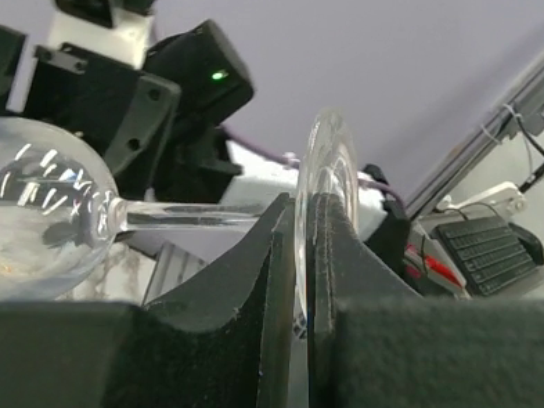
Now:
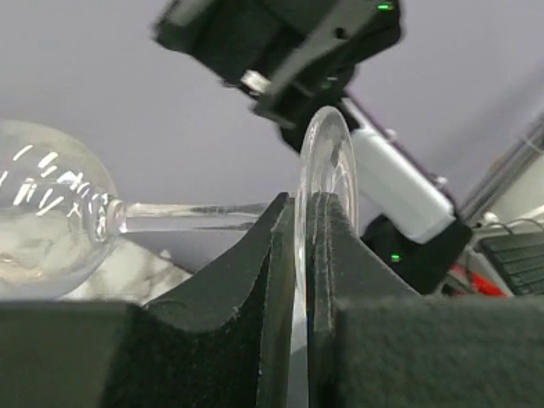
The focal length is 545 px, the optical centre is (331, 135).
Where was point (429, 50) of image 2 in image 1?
[392, 39]
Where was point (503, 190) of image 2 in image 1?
[459, 177]
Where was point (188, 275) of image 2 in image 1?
[144, 258]
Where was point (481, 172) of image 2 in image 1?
[438, 159]
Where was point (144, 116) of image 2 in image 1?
hidden
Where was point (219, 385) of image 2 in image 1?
on the gripper
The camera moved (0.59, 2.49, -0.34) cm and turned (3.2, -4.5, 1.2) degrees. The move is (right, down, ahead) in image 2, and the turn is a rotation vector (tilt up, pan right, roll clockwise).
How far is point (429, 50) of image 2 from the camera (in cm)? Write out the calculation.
Match in image 1: (392, 39)
Lens distortion: small
With the camera's turn undone = (392, 39) rotated by (-3.2, 4.5, -1.2) degrees = (433, 67)
Shift in y = 67 - 50 = 17 px
Pixels from centre = 67 - 135 = -68 px
Depth = (focal length * move down - pixels from centre * move ahead) / shift = (545 * 2.49 - (-68) * (-0.34)) / 17 = (1357.05 - 23.12) / 17 = 1333.93 / 17 = 78.5 cm
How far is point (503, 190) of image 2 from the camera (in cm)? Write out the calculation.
Match in image 1: (459, 177)
Lens distortion: small
With the camera's turn undone = (459, 177) rotated by (-3.2, 4.5, -1.2) degrees = (507, 206)
Shift in y = 206 - 190 = 16 px
Pixels from centre = 206 - 135 = 71 px
Depth = (focal length * move down - pixels from centre * move ahead) / shift = (545 * 2.49 - 71 * (-0.34)) / 16 = (1357.05 - (-24.14)) / 16 = 1381.19 / 16 = 86.3 cm
